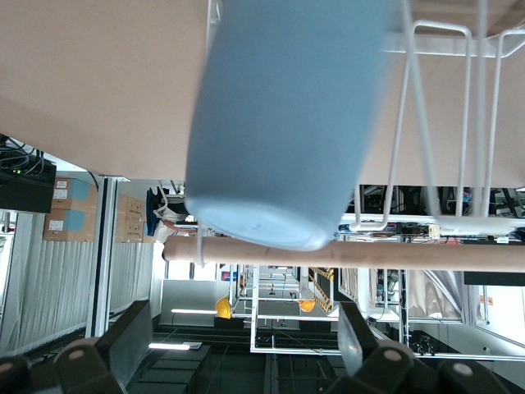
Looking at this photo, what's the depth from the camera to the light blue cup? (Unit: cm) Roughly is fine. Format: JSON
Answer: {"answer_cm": 10}
